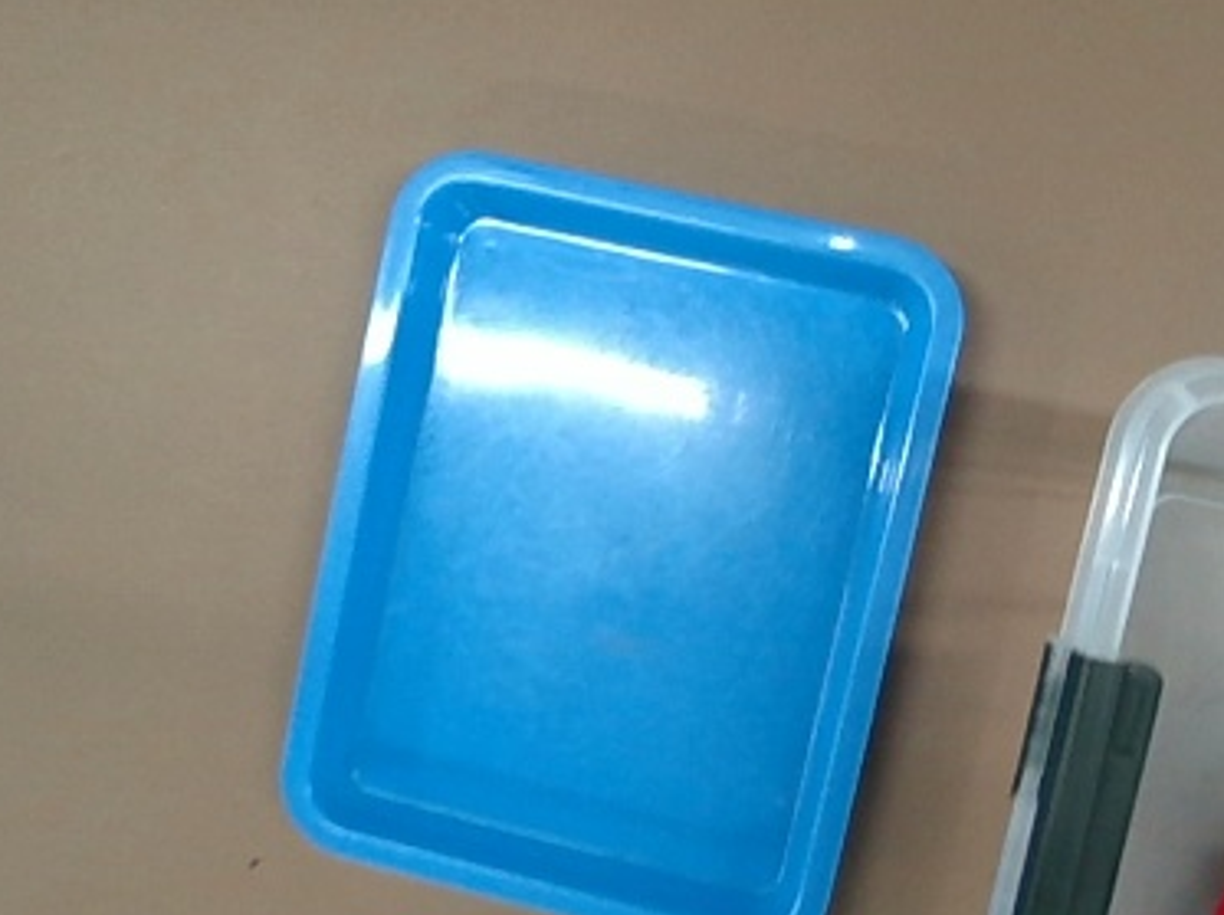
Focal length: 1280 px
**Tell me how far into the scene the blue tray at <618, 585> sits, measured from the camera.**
Its depth is about 602 mm.

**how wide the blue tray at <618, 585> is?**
Close to 266 mm.

